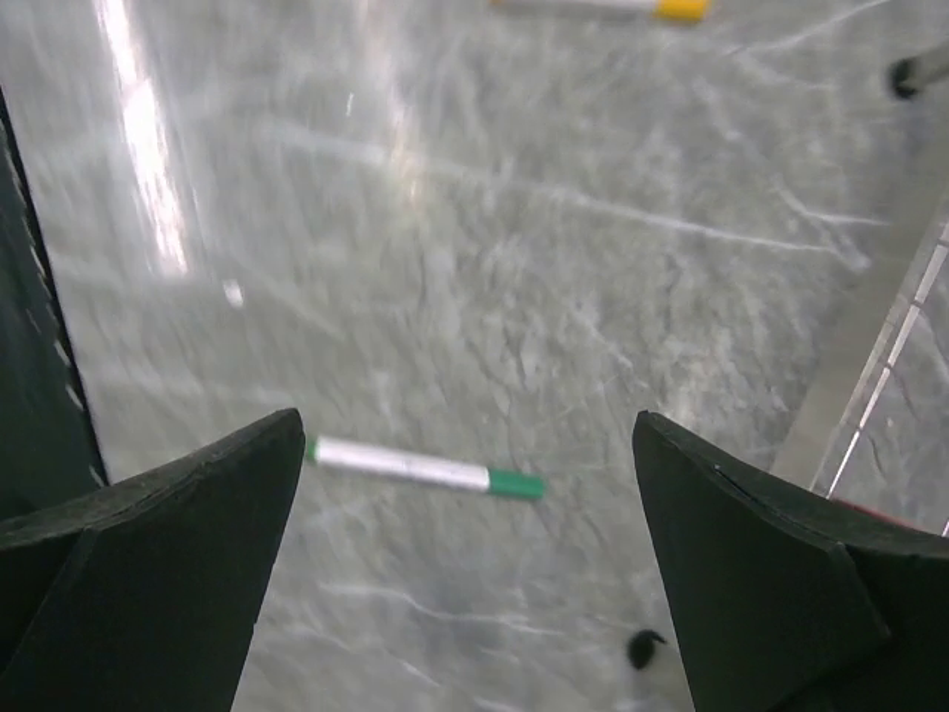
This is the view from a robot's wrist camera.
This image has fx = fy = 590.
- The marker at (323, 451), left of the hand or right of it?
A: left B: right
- A
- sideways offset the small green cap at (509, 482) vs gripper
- 1.7 cm right
